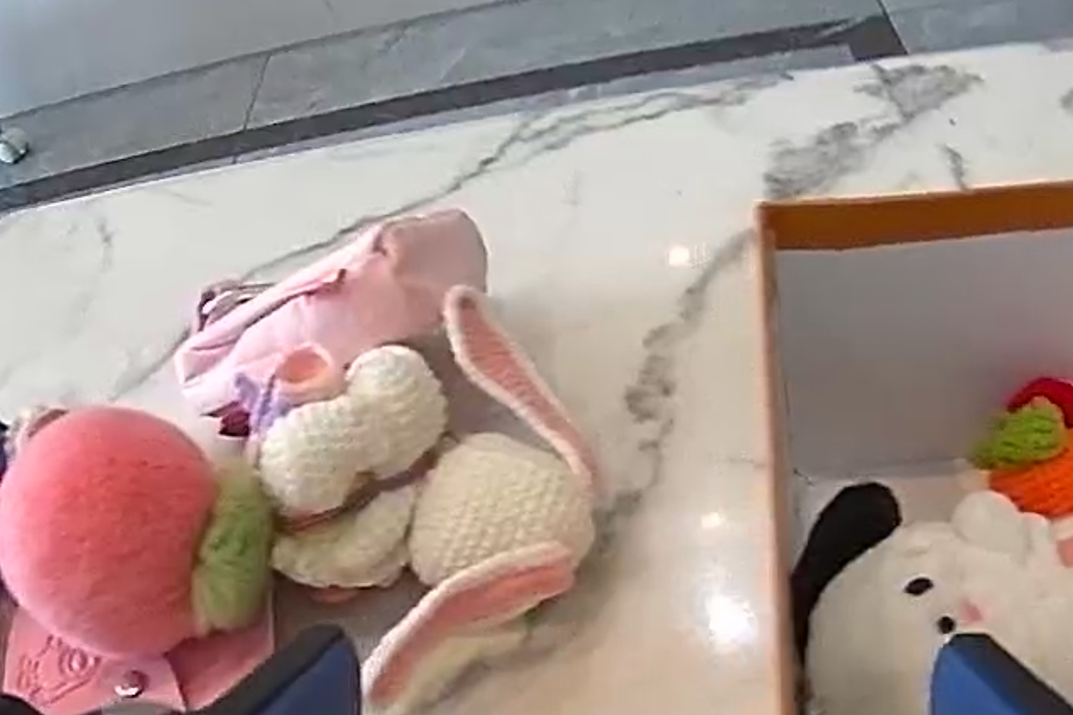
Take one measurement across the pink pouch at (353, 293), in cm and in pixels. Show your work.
Real size ≈ 12.7 cm
Edges: (180, 380), (477, 231)
Size in the image = √((477 − 180)² + (380 − 231)²) = 332 px
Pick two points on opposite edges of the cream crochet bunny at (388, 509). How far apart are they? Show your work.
Real size ≈ 10.3 cm
Edges: (291, 577), (551, 397)
Size in the image = √((551 − 291)² + (577 − 397)²) = 316 px
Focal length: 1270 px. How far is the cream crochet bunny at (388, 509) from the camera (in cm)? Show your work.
Distance from the camera = focal length × real size / size in the image = 1270 × 10.3 / 316 = 41.4 cm
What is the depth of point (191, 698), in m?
0.372
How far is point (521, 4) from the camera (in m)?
1.609
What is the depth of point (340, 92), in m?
1.515
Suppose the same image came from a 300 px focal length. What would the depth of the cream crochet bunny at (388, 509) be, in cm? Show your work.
Distance from the camera = focal length × real size / size in the image = 300 × 10.3 / 316 = 9.8 cm
